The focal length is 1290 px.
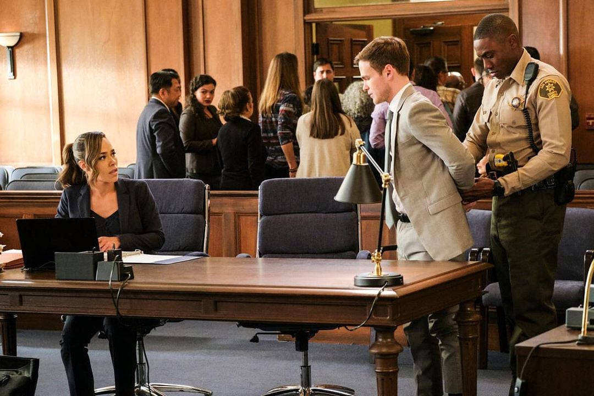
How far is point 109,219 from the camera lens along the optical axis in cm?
593

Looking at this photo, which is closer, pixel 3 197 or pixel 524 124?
pixel 524 124

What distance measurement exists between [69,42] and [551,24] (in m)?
4.95

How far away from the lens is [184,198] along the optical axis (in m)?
6.89

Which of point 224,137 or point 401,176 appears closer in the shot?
point 401,176

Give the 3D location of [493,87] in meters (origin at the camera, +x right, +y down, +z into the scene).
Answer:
(0.81, -0.45, 5.31)

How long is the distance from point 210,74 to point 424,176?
7624 millimetres

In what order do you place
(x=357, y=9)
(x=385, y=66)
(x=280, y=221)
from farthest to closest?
(x=357, y=9), (x=280, y=221), (x=385, y=66)

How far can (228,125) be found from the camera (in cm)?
886

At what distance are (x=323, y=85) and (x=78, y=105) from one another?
5.41 metres

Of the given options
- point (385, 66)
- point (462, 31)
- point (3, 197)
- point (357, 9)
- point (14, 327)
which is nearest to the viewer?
point (385, 66)

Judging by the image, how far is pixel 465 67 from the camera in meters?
16.1

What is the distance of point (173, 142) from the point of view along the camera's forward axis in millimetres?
8763

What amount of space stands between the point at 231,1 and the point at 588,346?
30.7 ft

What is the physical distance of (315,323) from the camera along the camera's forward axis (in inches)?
162

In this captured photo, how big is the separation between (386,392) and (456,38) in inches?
495

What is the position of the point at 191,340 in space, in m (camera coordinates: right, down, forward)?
(-0.62, 0.85, 7.67)

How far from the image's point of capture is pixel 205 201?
6877 millimetres

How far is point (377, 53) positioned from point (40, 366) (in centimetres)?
328

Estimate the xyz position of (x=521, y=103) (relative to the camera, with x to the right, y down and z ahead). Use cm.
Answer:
(88, -37, 505)

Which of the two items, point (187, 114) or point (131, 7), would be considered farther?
point (131, 7)

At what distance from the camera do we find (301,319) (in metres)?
4.12

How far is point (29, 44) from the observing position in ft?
43.7
